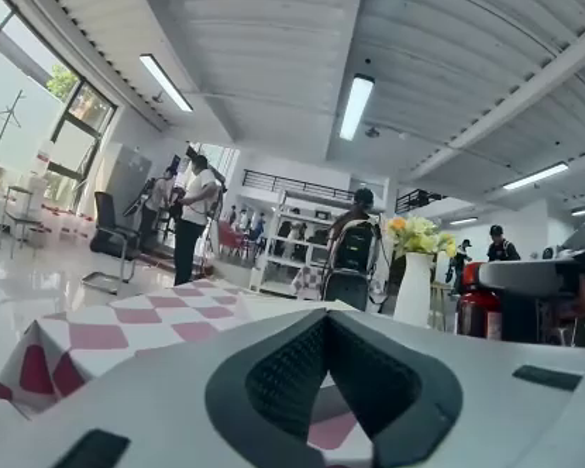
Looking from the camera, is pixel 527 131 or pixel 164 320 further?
pixel 527 131

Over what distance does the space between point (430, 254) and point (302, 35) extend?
232.3 cm

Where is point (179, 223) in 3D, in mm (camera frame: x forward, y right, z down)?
(2424, -1316, -95)

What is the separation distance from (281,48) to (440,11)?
1647 mm

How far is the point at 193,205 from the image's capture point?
2.41 m

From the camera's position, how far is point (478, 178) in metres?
3.26

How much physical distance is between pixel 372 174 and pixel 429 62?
2.79 metres

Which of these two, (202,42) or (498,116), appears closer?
(498,116)

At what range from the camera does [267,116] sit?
131.35 inches

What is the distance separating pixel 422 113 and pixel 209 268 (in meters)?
4.56

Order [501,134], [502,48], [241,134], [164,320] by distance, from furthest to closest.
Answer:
1. [241,134]
2. [501,134]
3. [502,48]
4. [164,320]

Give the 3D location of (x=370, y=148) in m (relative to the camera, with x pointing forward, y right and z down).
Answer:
(3.567, 1.424, -1.586)

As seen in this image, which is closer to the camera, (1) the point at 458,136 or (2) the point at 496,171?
(1) the point at 458,136

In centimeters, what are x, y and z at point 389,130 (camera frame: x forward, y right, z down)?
(281.3, 148.5, -160.2)

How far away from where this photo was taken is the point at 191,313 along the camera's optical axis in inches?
18.84

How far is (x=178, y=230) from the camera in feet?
8.00

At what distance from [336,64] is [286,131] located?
83.63 inches

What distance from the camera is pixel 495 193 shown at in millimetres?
3525

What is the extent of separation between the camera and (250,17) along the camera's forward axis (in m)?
1.48

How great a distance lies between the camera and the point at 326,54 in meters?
1.75

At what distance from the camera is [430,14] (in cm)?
93.7

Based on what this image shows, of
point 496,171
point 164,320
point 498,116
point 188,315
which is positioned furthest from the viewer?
point 496,171

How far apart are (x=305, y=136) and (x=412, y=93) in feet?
7.08
